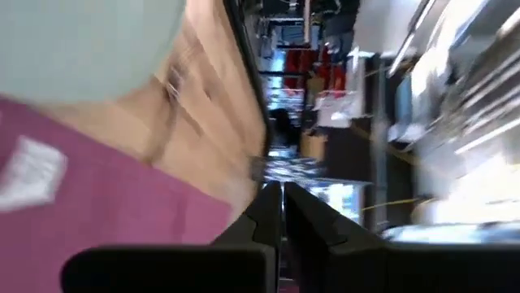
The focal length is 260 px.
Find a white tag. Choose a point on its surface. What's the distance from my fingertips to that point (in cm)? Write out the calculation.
Where the fingertips would meet: at (286, 194), depth ~ 11.0 cm
White tag: at (33, 170), depth ~ 13.0 cm
Forward = object depth - fingertip depth = 13.0 - 11.0 = 2.0 cm
Right of the fingertips ~ -12.5 cm
Down from the fingertips ~ -0.8 cm
Straight-line distance = sqrt(forward**2 + right**2 + down**2) = sqrt(2.0**2 + (-12.5)**2 + (-0.8)**2) = 12.7 cm
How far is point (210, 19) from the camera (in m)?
0.330
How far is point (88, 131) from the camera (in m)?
0.164
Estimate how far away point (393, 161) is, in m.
4.098
